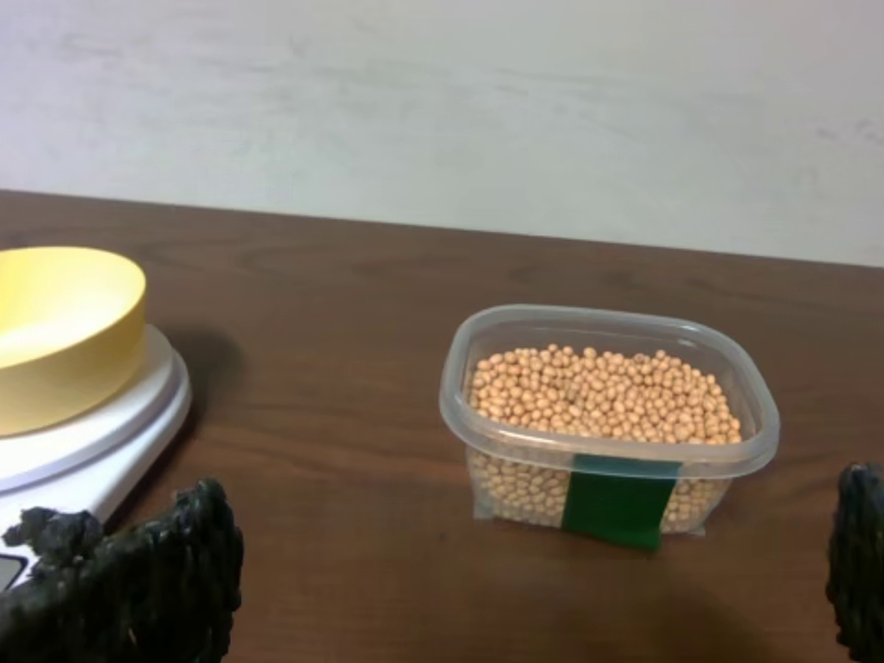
How far apart are the jaw tips and the pale-yellow bowl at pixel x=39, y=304? Report lengths in cm.
Answer: Approx. 35.3 cm.
Where along the depth axis is the white scale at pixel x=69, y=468, counting from the camera? Report lengths in cm.
Answer: Approx. 27.2 cm.
Does the white scale appear on the left or right relative to the tool tip?
Answer: Left.
